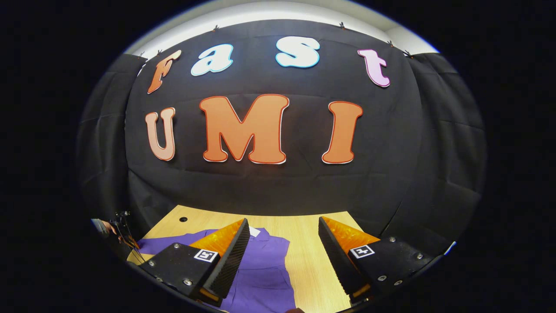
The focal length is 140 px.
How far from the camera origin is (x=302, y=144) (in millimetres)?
542

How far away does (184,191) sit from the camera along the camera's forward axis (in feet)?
2.108

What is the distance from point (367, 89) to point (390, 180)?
0.586 m

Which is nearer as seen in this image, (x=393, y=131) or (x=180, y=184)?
(x=393, y=131)

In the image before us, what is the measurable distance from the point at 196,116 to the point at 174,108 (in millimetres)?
148

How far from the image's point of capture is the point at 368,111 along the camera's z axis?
485 mm

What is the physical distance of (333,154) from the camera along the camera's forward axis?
1.847ft

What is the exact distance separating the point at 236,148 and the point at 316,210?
0.546 meters

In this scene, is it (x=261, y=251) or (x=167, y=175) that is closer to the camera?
(x=261, y=251)

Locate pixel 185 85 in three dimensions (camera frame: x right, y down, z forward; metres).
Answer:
(-0.421, -0.381, 0.437)

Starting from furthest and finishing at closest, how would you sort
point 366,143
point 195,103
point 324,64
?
point 366,143
point 195,103
point 324,64

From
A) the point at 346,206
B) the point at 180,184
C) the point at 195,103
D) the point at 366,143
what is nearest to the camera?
the point at 195,103

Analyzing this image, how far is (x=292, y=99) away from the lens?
469 millimetres

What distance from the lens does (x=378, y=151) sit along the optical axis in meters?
0.565

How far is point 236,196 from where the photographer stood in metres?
0.649

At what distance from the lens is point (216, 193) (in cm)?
64.3

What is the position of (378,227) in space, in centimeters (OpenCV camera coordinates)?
(74.7, 56.6, 72.3)

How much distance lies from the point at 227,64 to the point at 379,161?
34.63 inches

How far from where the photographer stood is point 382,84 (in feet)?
1.398

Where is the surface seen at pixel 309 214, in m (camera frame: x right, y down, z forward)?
(0.171, 0.347, 0.726)

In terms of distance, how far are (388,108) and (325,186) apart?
0.545m

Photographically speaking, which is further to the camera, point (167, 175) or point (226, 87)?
point (167, 175)

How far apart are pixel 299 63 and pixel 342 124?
331mm
